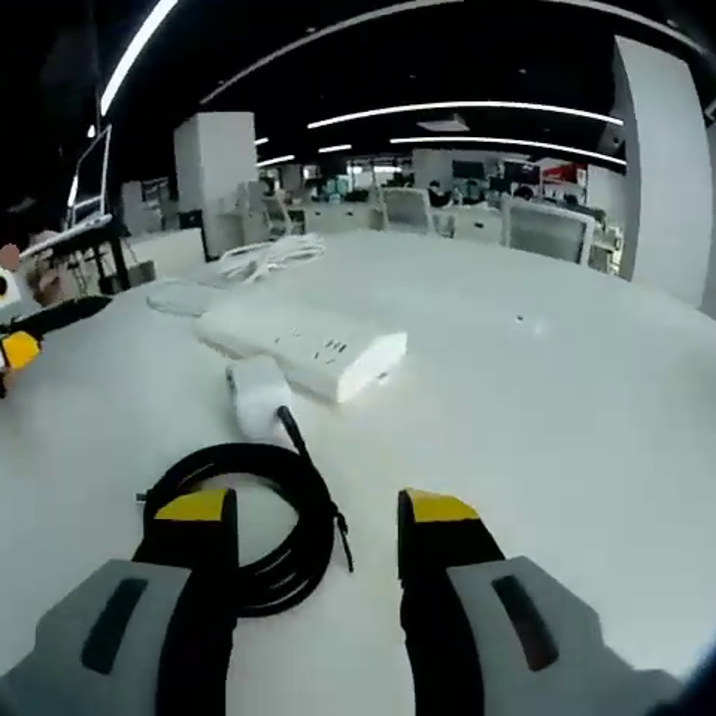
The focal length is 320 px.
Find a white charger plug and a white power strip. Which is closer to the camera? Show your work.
White charger plug: at (258, 387), depth ≈ 18.4 cm
White power strip: at (331, 354), depth ≈ 23.0 cm
Depths: 18.4 < 23.0
Closer to the camera: white charger plug
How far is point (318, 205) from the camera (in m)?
2.851
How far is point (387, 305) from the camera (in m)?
0.385
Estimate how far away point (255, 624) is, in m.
0.092
